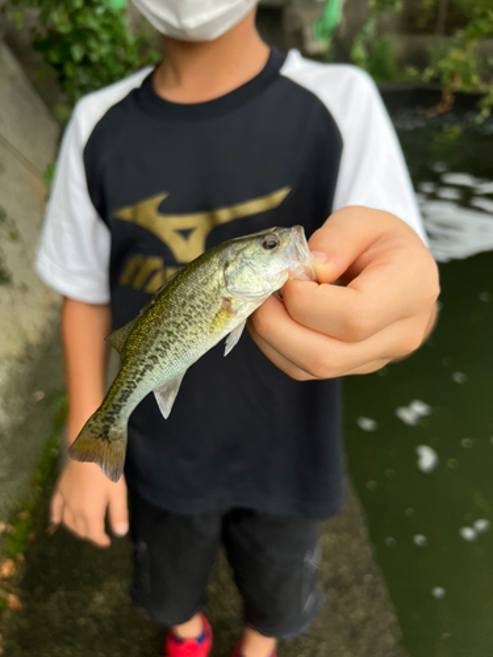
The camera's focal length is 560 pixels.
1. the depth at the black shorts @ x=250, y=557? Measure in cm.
67.1 centimeters
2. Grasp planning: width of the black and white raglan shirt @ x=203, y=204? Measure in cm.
40.6 centimeters
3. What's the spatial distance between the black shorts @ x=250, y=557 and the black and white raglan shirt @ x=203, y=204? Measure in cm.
41.3 centimeters
